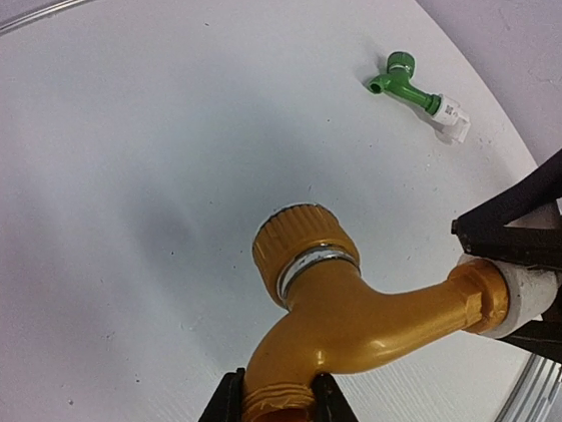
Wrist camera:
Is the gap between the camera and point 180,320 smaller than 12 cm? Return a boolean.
false
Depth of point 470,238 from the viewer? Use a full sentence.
Measured from the camera, point 470,238 is 10.6 cm away.
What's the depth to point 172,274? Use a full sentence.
Point 172,274 lies at roughly 25.6 cm from the camera.
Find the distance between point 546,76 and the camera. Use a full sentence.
The camera is separated from point 546,76 by 46.4 cm.
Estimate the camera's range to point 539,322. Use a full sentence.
The camera is separated from point 539,322 by 11.8 cm.
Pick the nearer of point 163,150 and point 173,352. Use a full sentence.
Checking point 163,150 against point 173,352, the one with less depth is point 173,352.
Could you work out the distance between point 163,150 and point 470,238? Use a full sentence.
The vector from point 163,150 to point 470,238 has a length of 25.4 cm.
